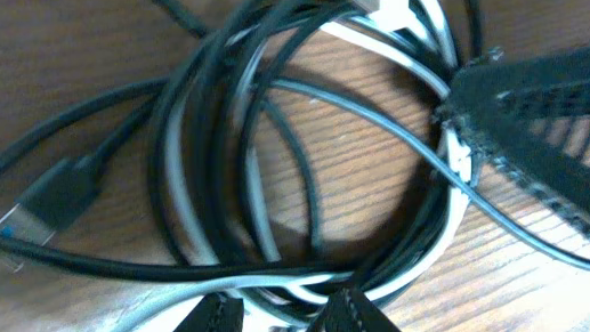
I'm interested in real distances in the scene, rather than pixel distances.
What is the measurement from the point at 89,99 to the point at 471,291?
174mm

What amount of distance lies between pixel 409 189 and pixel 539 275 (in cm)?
9.3

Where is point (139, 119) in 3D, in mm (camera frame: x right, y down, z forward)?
(-48, -15, 114)

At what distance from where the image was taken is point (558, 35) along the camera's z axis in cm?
18.8

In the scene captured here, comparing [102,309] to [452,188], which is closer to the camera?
[102,309]

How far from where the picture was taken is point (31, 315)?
105mm

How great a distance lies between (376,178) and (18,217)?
12.2 cm

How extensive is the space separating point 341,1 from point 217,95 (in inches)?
2.19

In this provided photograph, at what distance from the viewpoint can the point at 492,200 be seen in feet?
0.567

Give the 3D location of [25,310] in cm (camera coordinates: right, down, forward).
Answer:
(-8.0, 4.3, 10.5)

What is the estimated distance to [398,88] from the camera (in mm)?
153

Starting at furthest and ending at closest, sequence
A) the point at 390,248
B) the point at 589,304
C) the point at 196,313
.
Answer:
1. the point at 589,304
2. the point at 390,248
3. the point at 196,313

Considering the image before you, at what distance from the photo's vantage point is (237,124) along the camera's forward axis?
0.403ft

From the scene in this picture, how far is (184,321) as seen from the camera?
0.240 ft

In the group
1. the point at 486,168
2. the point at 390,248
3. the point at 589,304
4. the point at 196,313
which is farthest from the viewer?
the point at 589,304

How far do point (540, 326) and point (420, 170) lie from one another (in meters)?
0.111

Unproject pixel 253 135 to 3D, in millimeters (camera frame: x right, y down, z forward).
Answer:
(-15, -11, 130)

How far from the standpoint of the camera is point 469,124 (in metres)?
0.116

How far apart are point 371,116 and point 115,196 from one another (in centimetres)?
9.4

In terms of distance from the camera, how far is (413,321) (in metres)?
0.158

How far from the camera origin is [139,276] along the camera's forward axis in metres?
0.112

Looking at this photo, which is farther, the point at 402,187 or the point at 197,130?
the point at 402,187

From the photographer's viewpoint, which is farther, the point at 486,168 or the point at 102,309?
the point at 486,168
